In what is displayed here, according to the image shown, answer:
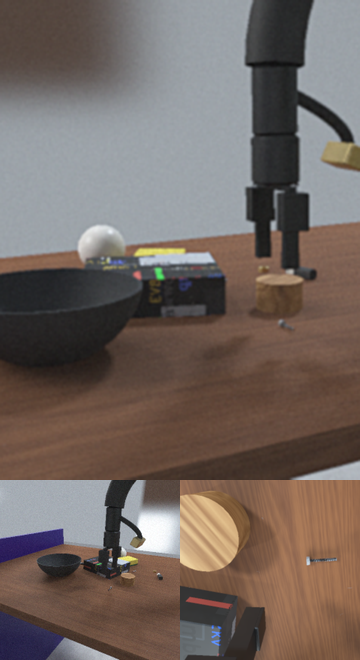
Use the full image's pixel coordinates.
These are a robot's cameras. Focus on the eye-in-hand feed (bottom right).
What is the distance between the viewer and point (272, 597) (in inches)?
7.71

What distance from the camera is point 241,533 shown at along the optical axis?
14.4 cm

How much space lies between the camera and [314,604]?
0.192 m

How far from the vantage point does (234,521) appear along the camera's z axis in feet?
0.446

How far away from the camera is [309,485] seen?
14.7 cm

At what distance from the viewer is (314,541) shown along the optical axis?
0.165m

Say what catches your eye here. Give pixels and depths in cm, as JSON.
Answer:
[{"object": "bolt", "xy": [319, 559], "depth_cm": 16.7}, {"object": "cylinder", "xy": [204, 529], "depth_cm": 14.0}]

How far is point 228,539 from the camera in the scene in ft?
0.462

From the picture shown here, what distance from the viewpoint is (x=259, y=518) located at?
0.164 meters
